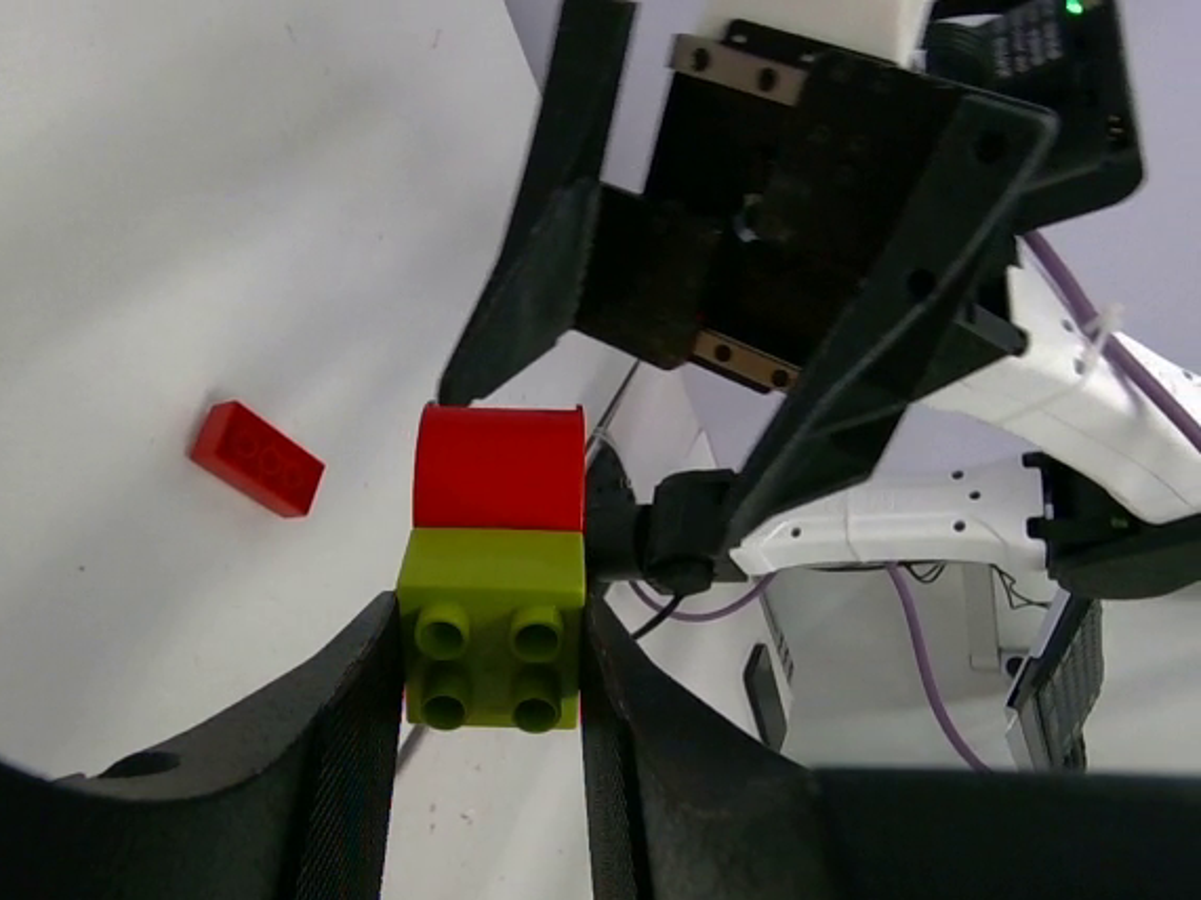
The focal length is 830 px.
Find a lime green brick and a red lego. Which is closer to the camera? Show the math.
Lime green brick: at (489, 598), depth ~ 13.4 cm
Red lego: at (240, 446), depth ~ 40.0 cm
Comparison: 13.4 < 40.0
Closer: lime green brick
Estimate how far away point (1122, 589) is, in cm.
48.1
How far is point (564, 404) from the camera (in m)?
0.702
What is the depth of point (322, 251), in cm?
48.1
